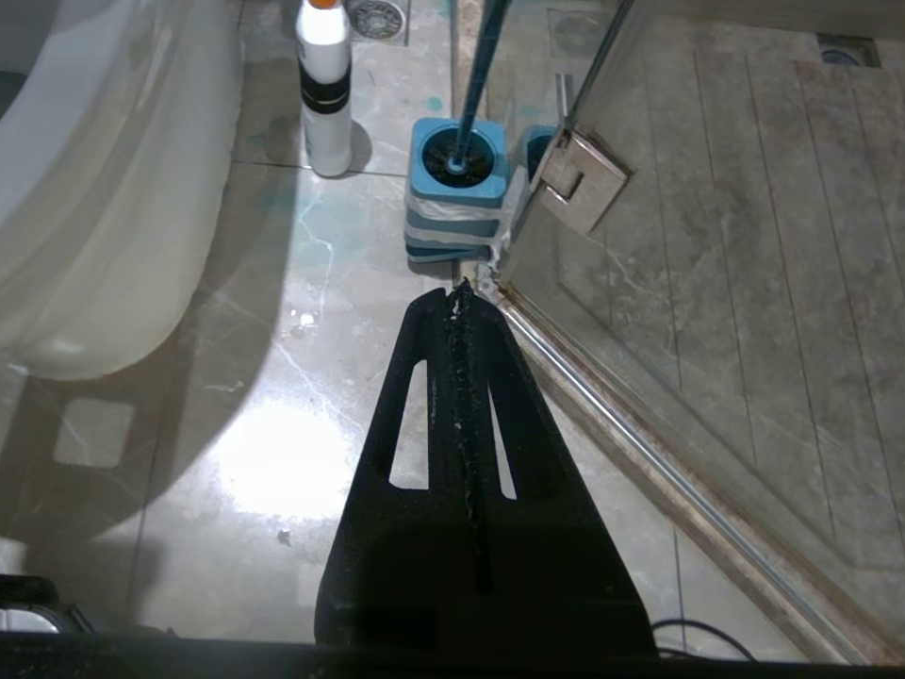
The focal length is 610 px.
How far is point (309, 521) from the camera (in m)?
0.67
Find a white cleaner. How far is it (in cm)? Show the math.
Location: (325, 90)
Endpoints: (300, 89), (351, 87)
Apparent size = √((351 − 300)² + (89 − 87)²) = 51 px
True size ≈ 5.6 cm
Depth = focal length × true size / apparent size = 610 × 5.6 / 51 = 67.0 cm
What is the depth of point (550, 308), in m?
0.66
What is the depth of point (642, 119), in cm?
41.7
